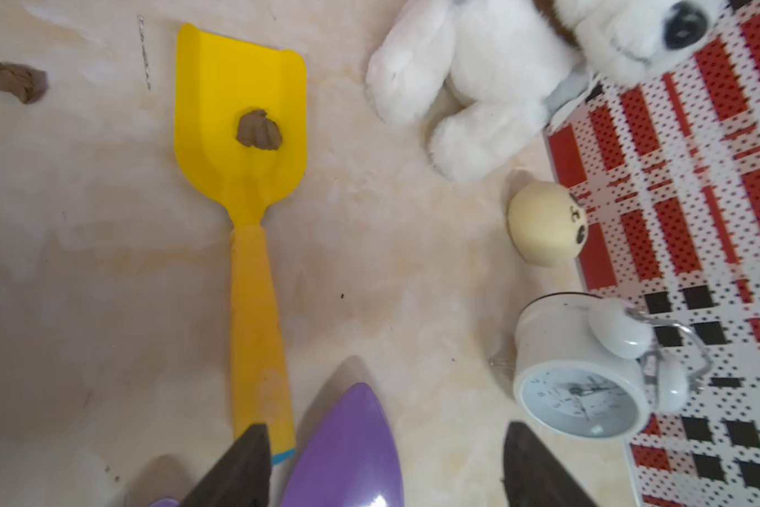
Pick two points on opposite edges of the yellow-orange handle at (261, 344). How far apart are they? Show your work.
True span ≈ 2.3 cm
Edge pixels: (231, 347), (282, 342)
Span in the image = √((282 - 231)² + (347 - 342)²) = 51 px
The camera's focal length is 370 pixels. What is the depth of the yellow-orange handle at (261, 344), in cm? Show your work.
Distance from the camera = focal length × true span / span in the image = 370 × 2.3 / 51 = 16.7 cm
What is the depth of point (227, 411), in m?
0.18
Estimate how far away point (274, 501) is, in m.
0.18
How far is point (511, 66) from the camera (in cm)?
22.4
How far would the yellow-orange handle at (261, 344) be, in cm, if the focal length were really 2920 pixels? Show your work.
Distance from the camera = focal length × true span / span in the image = 2920 × 2.3 / 51 = 131.7 cm
